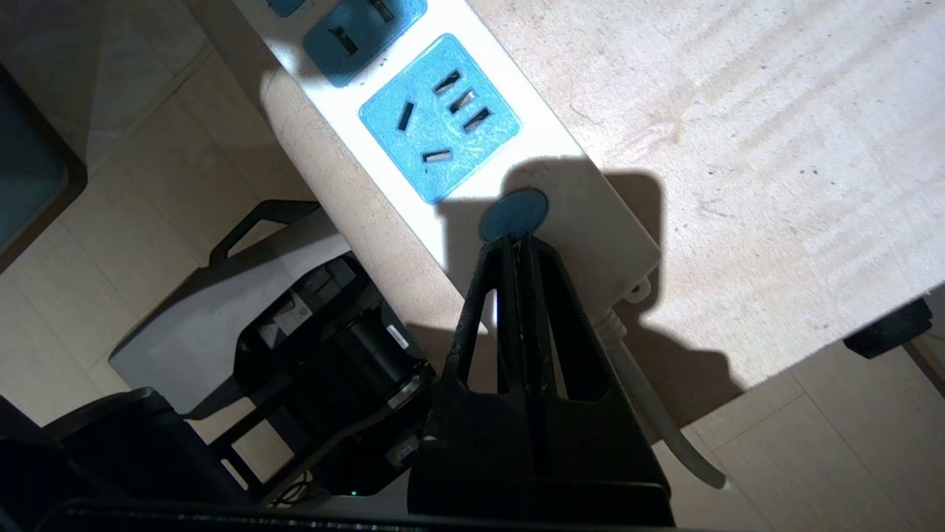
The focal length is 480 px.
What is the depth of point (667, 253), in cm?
14.2
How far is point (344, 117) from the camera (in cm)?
14.7
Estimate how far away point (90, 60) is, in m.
1.014
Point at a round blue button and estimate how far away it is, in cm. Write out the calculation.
Position in the image: (514, 212)
Endpoints: (478, 225), (548, 205)
Apparent size = √((548 - 478)² + (225 - 205)²) = 73 px
Physical size ≈ 2.2 cm
Distance = focal length × physical size / apparent size = 480 × 2.2 / 73 = 14.5 cm
